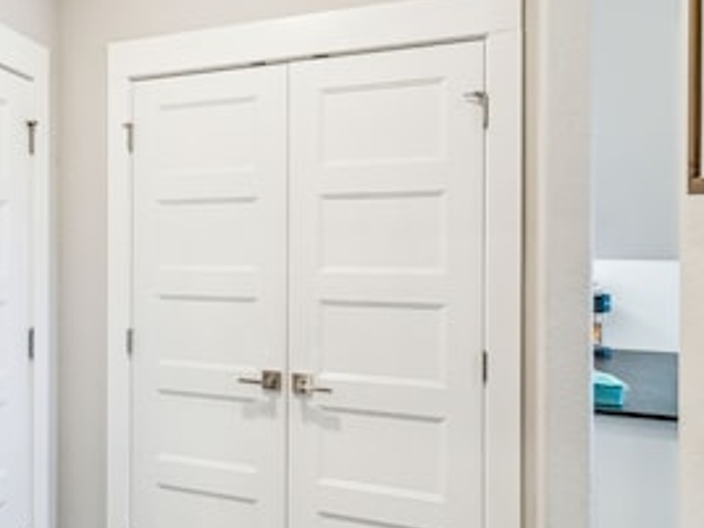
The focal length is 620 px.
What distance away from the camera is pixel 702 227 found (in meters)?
0.91

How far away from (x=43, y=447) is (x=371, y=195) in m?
1.55

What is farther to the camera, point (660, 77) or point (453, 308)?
point (660, 77)

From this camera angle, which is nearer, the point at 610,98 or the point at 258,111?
the point at 258,111

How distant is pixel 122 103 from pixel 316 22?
0.77 metres

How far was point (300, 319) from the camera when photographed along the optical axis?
218 cm

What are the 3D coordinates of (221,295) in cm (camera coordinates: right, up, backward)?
(-49, -11, -221)

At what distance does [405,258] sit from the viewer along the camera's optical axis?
2143 millimetres

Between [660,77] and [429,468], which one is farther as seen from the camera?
[660,77]

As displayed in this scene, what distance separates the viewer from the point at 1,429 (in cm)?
195

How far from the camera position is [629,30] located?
2716 millimetres

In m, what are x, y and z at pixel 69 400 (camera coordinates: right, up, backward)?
(-1.15, -0.56, -2.30)

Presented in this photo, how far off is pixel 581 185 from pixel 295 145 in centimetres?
85

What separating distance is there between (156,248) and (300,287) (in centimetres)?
57

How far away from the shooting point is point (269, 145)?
2.17 meters

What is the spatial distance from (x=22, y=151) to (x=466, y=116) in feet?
5.03

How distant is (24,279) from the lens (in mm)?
2075

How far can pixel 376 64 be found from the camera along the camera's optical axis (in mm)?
2132

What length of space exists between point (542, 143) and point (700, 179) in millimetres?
1162

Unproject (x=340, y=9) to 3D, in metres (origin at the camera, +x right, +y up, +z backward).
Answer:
(-0.07, 0.87, -2.14)

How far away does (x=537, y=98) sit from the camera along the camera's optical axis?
2074mm
